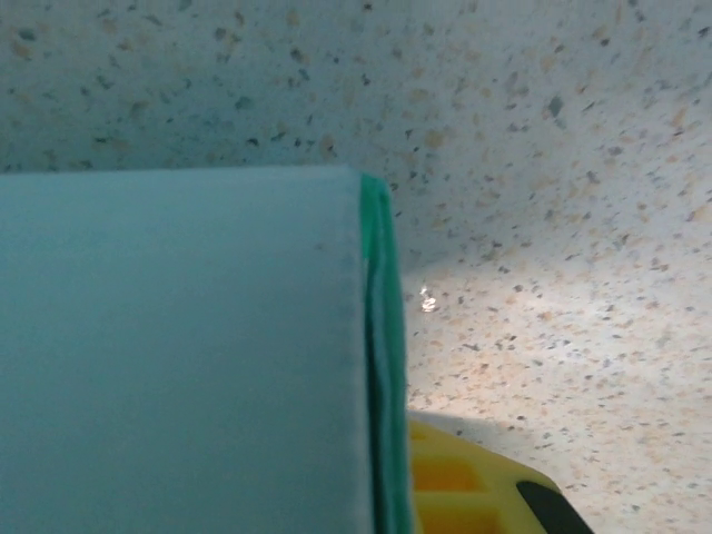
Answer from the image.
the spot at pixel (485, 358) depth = 131 millimetres.
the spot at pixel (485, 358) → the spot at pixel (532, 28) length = 88 millimetres.
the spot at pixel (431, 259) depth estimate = 113 millimetres.
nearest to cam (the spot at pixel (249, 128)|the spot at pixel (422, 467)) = The spot at pixel (422, 467).
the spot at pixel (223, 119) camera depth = 94 millimetres.
